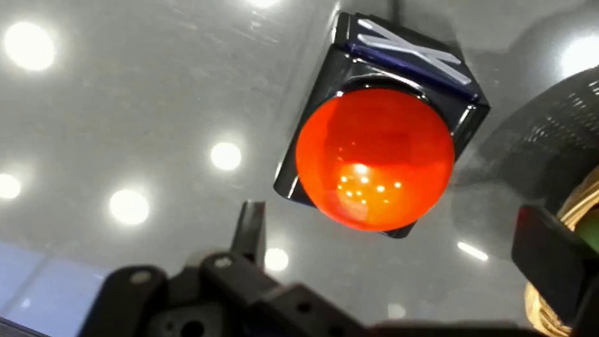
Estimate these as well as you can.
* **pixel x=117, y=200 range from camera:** 42cm.
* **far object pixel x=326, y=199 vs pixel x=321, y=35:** Pixel x=321, y=35.
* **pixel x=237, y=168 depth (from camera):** 38cm.
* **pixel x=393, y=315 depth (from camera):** 45cm.
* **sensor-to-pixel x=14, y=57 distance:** 36cm.
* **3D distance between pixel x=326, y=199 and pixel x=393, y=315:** 24cm.
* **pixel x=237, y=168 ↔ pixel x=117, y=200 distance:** 12cm.
